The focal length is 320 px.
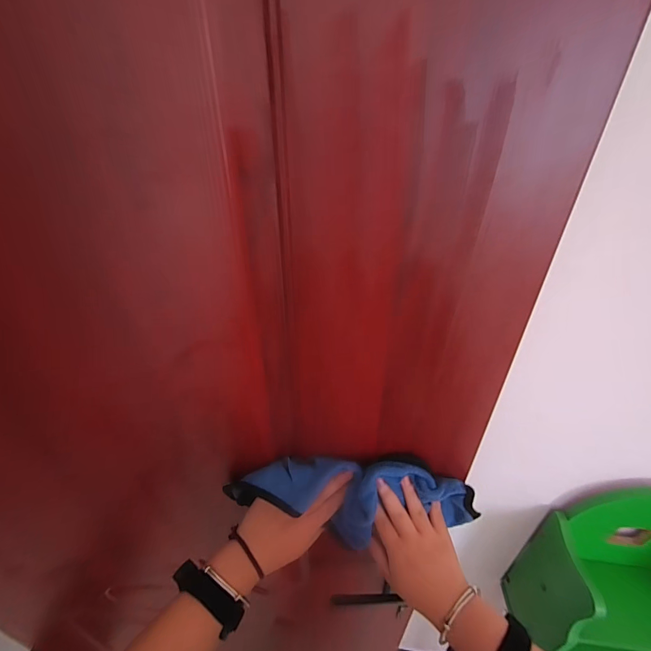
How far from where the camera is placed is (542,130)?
0.193m

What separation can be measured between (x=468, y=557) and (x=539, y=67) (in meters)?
1.402

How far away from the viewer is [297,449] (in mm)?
354

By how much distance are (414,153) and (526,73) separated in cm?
6.7

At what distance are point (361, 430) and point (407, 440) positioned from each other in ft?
0.166

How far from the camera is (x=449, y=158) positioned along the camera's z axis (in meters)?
0.202

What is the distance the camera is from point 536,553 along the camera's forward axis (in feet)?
2.126

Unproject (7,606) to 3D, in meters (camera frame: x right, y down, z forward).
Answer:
(-1.020, 0.903, 1.036)

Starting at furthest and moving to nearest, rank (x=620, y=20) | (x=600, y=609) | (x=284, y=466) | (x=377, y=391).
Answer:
(x=600, y=609), (x=284, y=466), (x=377, y=391), (x=620, y=20)

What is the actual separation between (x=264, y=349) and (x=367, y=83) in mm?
205

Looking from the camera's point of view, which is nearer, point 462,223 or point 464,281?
point 462,223

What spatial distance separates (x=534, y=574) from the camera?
646mm

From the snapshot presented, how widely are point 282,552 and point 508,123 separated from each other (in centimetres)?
44.1

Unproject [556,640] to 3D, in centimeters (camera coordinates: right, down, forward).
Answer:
(41.1, 56.1, 57.5)

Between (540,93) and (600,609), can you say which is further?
(600,609)

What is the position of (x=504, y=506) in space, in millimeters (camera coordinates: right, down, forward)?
(660, 667, 1191)

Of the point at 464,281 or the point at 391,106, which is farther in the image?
the point at 464,281

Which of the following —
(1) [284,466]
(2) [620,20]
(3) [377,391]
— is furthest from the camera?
(1) [284,466]

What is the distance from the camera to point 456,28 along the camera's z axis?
0.551ft

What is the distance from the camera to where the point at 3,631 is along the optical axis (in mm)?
1052

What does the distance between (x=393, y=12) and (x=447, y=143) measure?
70 millimetres

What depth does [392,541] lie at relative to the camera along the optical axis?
1.191ft

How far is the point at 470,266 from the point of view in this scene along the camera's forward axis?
237 millimetres
